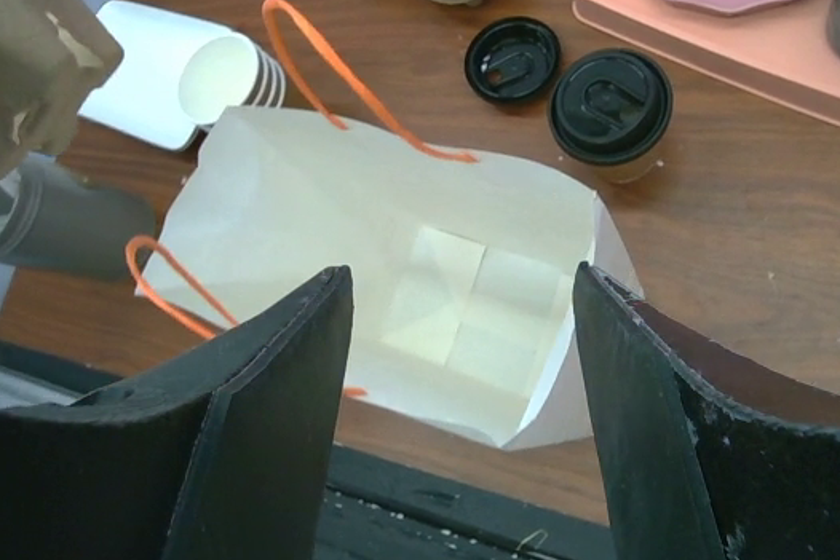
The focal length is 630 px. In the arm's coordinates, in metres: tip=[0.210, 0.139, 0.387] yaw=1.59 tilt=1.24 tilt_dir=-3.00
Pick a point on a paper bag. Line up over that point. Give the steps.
Paper bag: at (408, 289)
Spot straight below the gripper: (633, 380)
Gap right in the image ≈ -0.191 m
Gap up in the image ≈ 0.083 m
Image right, in the arm's axes = (cos(yaw), sin(yaw)) = (cos(1.59), sin(1.59)) = (-0.019, 1.000)
Image up, in the arm's axes = (-sin(yaw), cos(yaw)) = (-1.000, -0.019)
Move = gap right · image right + gap up · image up = -0.191 · (-0.019, 1.000) + 0.083 · (-1.000, -0.019) = (-0.079, -0.193) m
Target = tip + move = (0.210, 0.139) + (-0.079, -0.193) = (0.131, -0.054) m
Length of the move = √((-0.079)² + (-0.193)²) = 0.209 m
Lined up already (within 0.02 m)? 0.209 ≥ 0.02, so no
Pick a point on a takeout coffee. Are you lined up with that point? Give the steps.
Takeout coffee: at (610, 109)
Spot straight below the gripper: (633, 380)
Gap right in the image ≈ 0.010 m (measured in the arm's xy plane; from this camera angle, the point appears left of the landing spot)
Gap up in the image ≈ 0.176 m
Image right, in the arm's axes = (cos(yaw), sin(yaw)) = (cos(1.59), sin(1.59)) = (-0.019, 1.000)
Image up, in the arm's axes = (-sin(yaw), cos(yaw)) = (-1.000, -0.019)
Move = gap right · image right + gap up · image up = 0.010 · (-0.019, 1.000) + 0.176 · (-1.000, -0.019) = (-0.176, 0.007) m
Target = tip + move = (0.210, 0.139) + (-0.176, 0.007) = (0.034, 0.146) m
Length of the move = √((-0.176)² + 0.007²) = 0.176 m
Lined up (within 0.02 m)? 0.176 ≥ 0.02, so no
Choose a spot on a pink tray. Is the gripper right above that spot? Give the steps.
Pink tray: at (773, 51)
Spot straight below the gripper: (633, 380)
Gap right in the image ≈ 0.134 m
Gap up in the image ≈ 0.247 m
Image right, in the arm's axes = (cos(yaw), sin(yaw)) = (cos(1.59), sin(1.59)) = (-0.019, 1.000)
Image up, in the arm's axes = (-sin(yaw), cos(yaw)) = (-1.000, -0.019)
Move = gap right · image right + gap up · image up = 0.134 · (-0.019, 1.000) + 0.247 · (-1.000, -0.019) = (-0.250, 0.129) m
Target = tip + move = (0.210, 0.139) + (-0.250, 0.129) = (-0.040, 0.268) m
Length of the move = √((-0.250)² + 0.129²) = 0.281 m
Lined up (within 0.02 m)? 0.281 ≥ 0.02, so no
